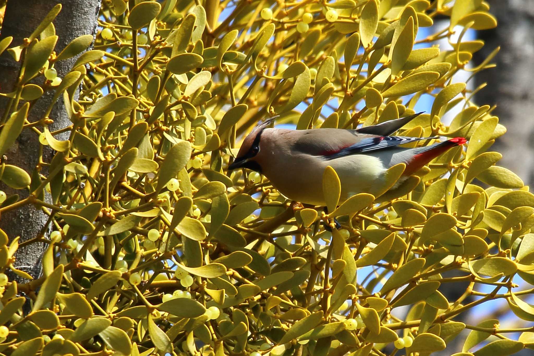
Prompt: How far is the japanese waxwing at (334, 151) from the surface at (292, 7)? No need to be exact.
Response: 0.11 m.

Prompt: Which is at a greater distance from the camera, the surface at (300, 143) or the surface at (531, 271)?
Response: The surface at (300, 143).

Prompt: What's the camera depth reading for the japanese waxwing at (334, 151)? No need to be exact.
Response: 0.68 m.

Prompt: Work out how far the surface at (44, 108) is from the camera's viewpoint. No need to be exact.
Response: 0.57 m.

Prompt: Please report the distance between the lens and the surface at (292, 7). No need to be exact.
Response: 0.68 m.

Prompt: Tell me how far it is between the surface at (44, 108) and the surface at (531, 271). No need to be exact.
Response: 0.31 m.

